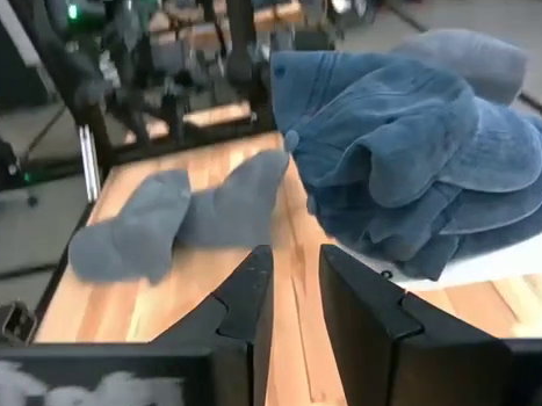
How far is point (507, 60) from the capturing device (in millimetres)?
354

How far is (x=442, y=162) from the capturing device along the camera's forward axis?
0.738ft

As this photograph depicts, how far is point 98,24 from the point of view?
47.5 cm

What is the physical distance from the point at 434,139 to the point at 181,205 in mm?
427

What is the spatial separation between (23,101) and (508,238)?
14.999 feet

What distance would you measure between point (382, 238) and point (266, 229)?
298 millimetres

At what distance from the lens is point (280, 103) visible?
1.013 feet

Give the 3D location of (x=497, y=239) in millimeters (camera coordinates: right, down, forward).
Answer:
(173, 28, 289)

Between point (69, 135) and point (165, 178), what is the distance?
3042 millimetres

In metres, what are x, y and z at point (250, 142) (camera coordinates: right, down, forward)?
(-0.046, -0.133, 0.822)

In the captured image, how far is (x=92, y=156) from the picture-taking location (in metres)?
0.79

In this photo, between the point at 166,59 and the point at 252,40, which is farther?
the point at 252,40

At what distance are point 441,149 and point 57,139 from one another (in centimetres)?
351.4

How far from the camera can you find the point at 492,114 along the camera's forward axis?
275mm

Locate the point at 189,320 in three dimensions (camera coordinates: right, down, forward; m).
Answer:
(-0.014, 0.020, 0.064)

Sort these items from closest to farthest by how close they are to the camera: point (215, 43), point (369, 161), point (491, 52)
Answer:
1. point (369, 161)
2. point (491, 52)
3. point (215, 43)

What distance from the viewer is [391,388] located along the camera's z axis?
0.06 metres

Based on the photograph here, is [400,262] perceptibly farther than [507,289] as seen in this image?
No

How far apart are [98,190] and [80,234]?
0.585 ft

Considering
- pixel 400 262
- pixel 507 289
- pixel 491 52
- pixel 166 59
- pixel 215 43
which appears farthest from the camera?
pixel 215 43

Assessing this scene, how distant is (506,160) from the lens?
265 mm

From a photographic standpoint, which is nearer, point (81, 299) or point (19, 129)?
point (81, 299)

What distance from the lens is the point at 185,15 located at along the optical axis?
6.154 ft
